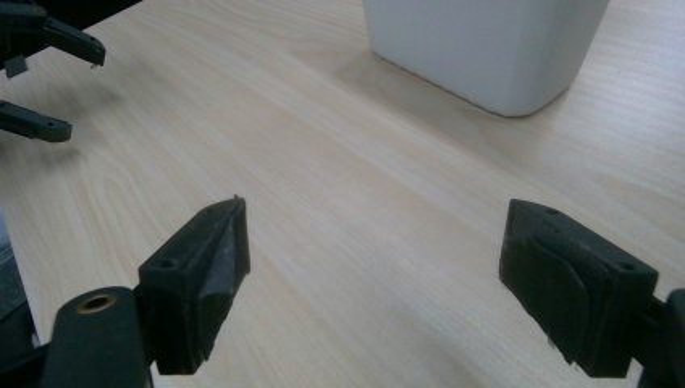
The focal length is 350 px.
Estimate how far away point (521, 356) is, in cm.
13.7
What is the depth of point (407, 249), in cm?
17.2
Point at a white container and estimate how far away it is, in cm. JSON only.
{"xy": [498, 49], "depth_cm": 18.0}
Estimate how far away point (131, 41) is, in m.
0.374
